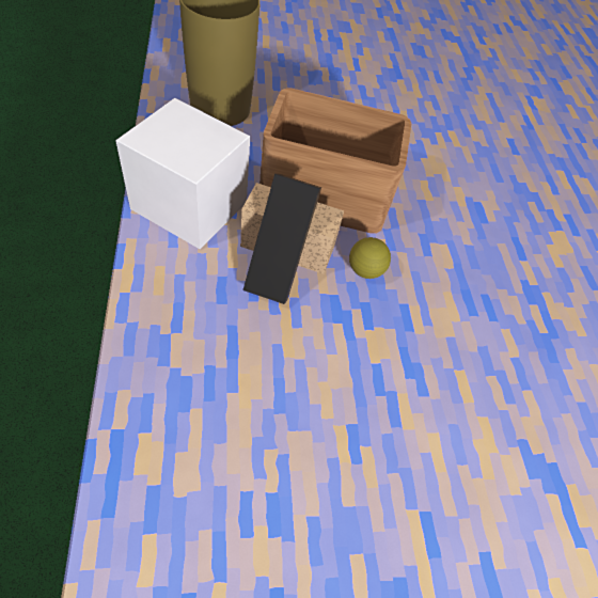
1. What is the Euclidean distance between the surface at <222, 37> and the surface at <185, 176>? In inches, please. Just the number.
7
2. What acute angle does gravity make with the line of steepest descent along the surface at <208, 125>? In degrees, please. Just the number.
90
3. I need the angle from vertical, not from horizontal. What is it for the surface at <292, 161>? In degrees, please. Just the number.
0
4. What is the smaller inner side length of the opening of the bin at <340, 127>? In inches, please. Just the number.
3
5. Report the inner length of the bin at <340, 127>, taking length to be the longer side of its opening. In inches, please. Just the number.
5
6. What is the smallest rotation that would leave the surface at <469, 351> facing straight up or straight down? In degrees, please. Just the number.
0
